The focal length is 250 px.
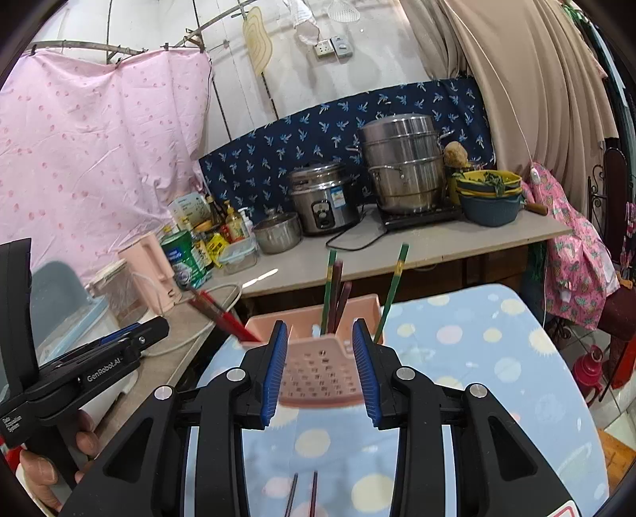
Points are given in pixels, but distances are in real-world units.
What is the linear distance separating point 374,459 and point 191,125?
1404mm

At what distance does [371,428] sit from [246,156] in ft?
3.898

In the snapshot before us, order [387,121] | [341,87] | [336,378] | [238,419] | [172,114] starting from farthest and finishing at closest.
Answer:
[341,87] > [172,114] > [387,121] > [336,378] > [238,419]

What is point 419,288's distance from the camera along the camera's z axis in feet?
2.386

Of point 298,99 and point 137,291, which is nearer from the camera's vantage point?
point 137,291

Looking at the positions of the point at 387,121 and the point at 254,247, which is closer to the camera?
the point at 387,121

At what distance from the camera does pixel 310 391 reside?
0.321 metres

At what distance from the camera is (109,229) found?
1.973ft

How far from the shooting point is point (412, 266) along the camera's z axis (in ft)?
1.920

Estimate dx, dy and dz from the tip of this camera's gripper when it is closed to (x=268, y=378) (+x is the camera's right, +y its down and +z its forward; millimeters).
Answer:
(-19, 3, -50)

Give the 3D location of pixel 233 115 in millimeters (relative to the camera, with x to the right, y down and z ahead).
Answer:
(-457, -810, 1075)

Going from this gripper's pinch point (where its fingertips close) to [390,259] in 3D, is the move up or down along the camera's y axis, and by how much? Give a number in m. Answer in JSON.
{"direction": "up", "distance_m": 0.056}

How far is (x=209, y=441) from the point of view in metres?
0.047

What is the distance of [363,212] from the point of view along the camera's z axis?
1.078 m

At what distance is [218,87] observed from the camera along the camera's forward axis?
999 mm

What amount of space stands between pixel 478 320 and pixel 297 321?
32.4cm

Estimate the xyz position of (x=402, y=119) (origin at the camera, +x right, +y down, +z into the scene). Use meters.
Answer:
(0.244, -0.439, 0.607)

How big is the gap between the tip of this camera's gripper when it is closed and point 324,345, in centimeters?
15.4

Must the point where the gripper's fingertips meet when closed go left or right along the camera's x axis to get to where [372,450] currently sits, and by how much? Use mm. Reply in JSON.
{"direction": "right", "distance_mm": 65}

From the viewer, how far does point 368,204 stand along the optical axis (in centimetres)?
114.7

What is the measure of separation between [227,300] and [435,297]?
0.509m

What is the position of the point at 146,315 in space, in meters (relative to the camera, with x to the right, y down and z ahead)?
(-0.474, 0.131, 0.542)

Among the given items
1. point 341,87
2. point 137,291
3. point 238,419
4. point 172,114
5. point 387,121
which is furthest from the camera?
point 341,87

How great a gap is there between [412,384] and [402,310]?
0.437 meters

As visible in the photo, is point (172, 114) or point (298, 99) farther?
point (298, 99)

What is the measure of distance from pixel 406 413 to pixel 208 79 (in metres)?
1.541

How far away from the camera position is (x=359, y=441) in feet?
0.857
